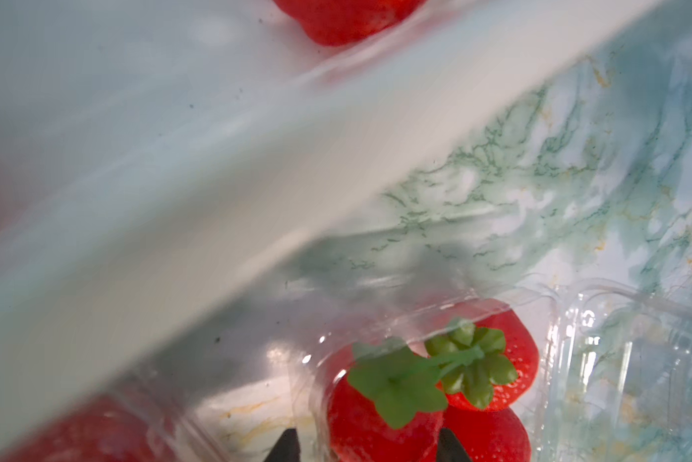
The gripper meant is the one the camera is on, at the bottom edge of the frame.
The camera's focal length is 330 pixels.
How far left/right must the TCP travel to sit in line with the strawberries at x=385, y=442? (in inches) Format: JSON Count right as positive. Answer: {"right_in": 0.3}
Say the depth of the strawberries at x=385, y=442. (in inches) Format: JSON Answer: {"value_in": 4.0}
